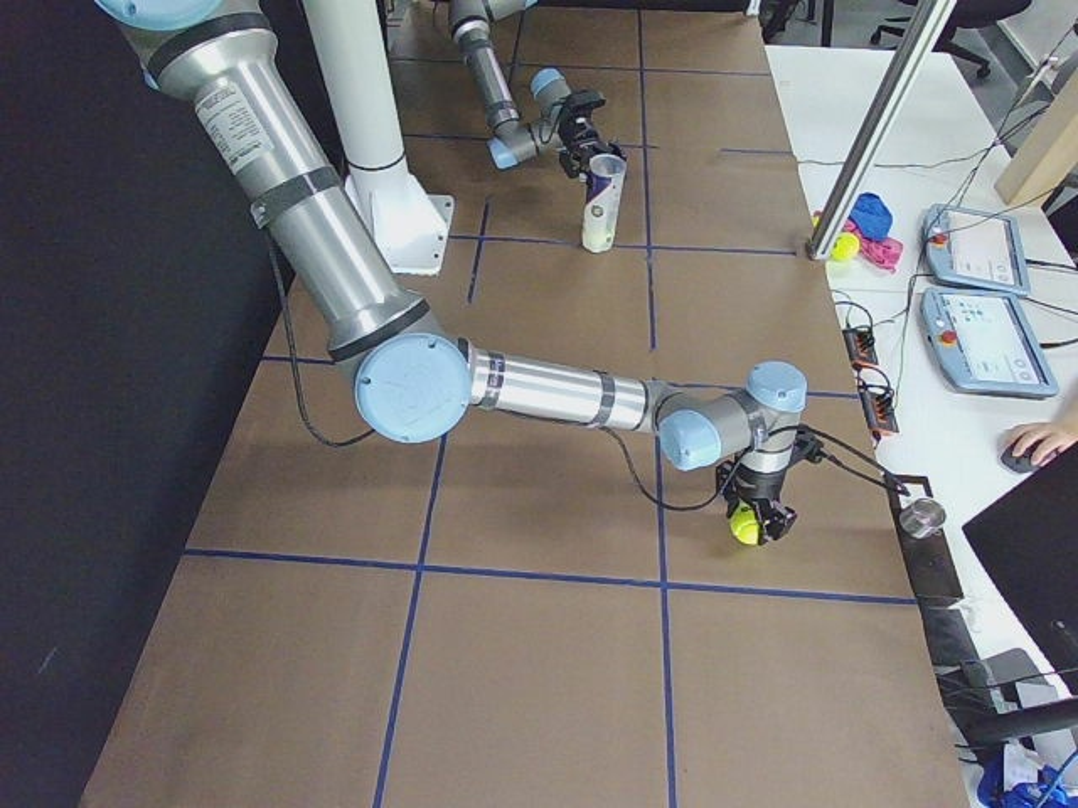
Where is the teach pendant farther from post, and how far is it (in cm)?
(984, 344), 142.0 cm
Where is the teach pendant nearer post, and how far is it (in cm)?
(984, 251), 184.6 cm
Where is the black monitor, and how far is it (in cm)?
(1031, 539), 87.7 cm
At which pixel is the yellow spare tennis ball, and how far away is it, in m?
(848, 248), 1.548 m
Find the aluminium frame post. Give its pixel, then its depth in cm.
(918, 37), 103.0 cm
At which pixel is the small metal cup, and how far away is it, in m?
(918, 517), 1.086 m
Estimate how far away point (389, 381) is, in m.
0.610
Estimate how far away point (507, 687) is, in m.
0.920
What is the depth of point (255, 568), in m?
1.027
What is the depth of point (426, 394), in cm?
61.0
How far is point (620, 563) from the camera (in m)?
1.029
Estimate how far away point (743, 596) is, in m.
0.997
